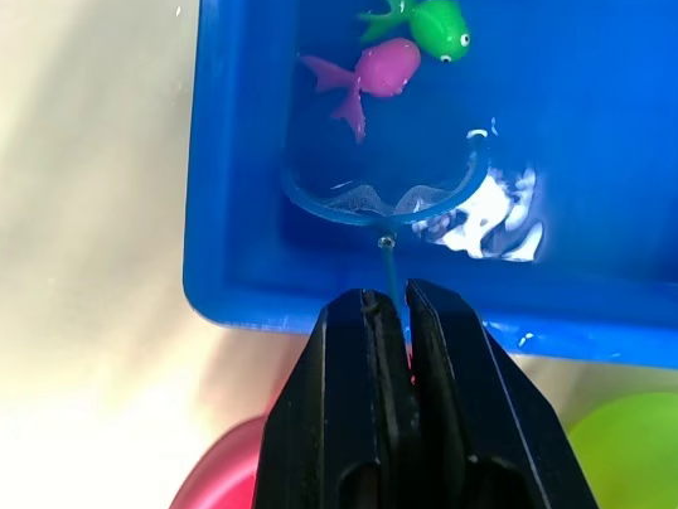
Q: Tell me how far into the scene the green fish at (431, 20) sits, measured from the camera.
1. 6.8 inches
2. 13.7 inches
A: 1
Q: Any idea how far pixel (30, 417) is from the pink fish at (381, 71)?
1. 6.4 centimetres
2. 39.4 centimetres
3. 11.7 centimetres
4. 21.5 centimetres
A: 4
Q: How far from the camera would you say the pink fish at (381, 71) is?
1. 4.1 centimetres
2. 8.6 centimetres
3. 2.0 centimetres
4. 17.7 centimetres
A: 4
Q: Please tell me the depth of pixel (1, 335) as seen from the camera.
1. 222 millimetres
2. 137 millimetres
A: 1
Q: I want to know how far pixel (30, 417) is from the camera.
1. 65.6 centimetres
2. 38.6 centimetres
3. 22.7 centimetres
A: 3
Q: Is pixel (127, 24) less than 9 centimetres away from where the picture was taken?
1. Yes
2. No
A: 2
